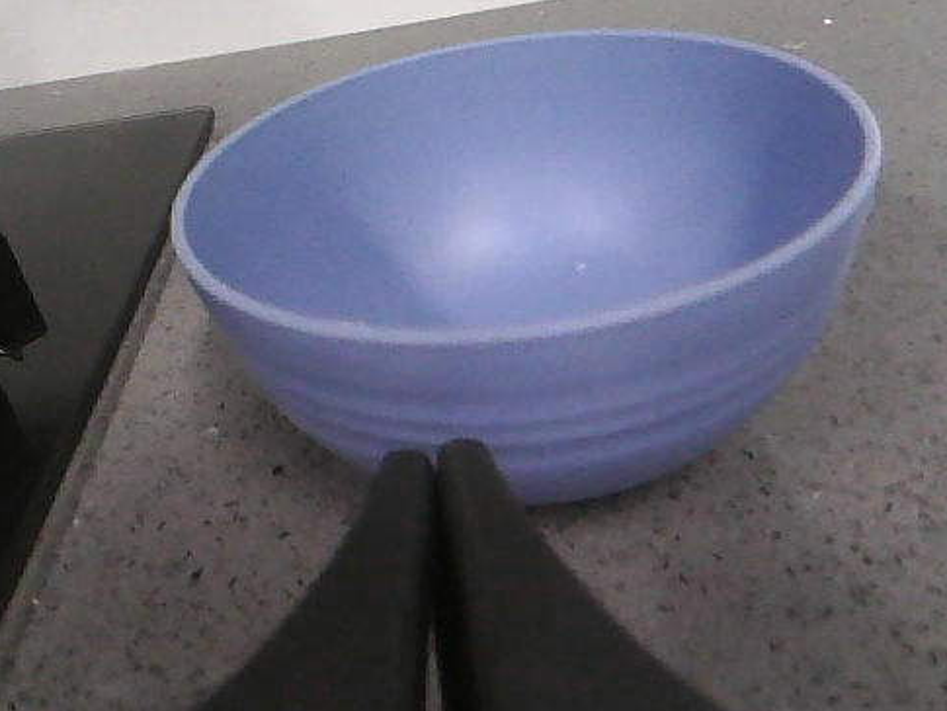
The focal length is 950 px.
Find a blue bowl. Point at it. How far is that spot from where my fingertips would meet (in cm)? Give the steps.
Where the fingertips would meet: pixel (444, 516), depth ~ 11.7 cm
Blue bowl: pixel (563, 249), depth ~ 28.6 cm
Forward = object depth - fingertip depth = 28.6 - 11.7 = 16.9 cm
Right of the fingertips ~ 3.7 cm
Down from the fingertips ~ -3.4 cm
Distance = sqrt(forward**2 + right**2 + down**2) = sqrt(16.9**2 + 3.7**2 + (-3.4)**2) = 17.6 cm
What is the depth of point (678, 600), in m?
0.189
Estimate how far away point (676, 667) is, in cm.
17.6
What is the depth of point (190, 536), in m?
0.224
